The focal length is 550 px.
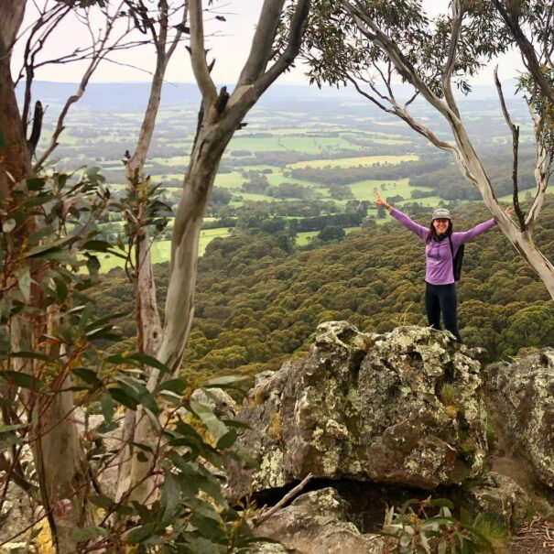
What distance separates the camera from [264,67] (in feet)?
7.32

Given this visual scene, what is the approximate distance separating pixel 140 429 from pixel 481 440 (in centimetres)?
293

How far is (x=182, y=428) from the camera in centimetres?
122

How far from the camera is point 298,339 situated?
19844mm

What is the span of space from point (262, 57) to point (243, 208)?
199 ft

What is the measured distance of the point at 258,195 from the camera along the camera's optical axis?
77.3m

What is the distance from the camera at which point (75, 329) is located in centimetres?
123

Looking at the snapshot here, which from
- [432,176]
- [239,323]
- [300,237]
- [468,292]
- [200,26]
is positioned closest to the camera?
[200,26]

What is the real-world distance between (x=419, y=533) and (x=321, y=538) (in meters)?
1.43

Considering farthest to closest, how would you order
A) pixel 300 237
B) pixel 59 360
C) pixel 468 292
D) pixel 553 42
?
pixel 300 237, pixel 468 292, pixel 553 42, pixel 59 360

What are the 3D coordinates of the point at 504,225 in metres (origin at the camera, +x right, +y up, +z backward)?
(2.49, 0.56, -5.99)

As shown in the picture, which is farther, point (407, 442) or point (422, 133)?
point (422, 133)

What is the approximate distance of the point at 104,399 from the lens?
114 centimetres

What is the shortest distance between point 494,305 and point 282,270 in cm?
1600

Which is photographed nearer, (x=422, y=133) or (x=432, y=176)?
(x=422, y=133)

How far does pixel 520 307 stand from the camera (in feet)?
55.7

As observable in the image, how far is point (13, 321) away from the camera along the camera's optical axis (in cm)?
162

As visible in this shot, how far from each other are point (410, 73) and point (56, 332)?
624 cm

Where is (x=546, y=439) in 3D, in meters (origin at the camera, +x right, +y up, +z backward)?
(2.04, -1.23, -4.14)

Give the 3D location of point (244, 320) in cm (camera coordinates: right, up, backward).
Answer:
(-136, -183, -2312)

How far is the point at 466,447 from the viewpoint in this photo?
4008mm

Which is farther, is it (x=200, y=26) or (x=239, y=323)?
(x=239, y=323)

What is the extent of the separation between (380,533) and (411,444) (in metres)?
2.24
